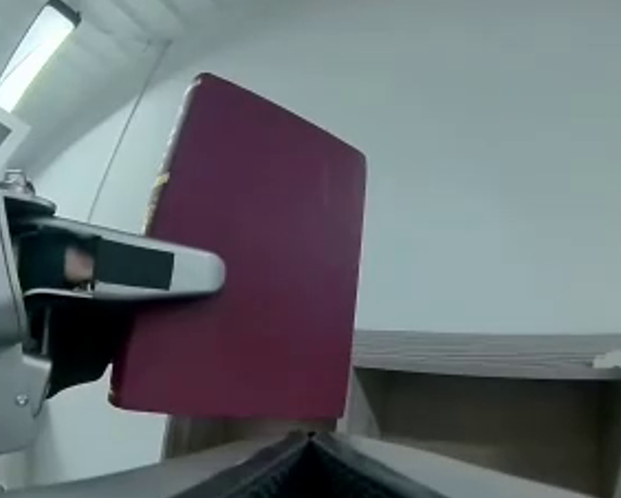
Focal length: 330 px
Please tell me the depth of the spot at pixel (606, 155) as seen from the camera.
Approx. 0.427 m
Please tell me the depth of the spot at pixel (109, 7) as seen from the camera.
Approx. 1.434 m
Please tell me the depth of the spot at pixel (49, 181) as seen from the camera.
Approx. 1.885 m
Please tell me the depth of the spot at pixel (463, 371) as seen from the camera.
Approx. 0.306 m
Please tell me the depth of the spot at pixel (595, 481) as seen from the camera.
Approx. 0.270 m
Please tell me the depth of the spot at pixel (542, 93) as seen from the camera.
Approx. 0.522 m
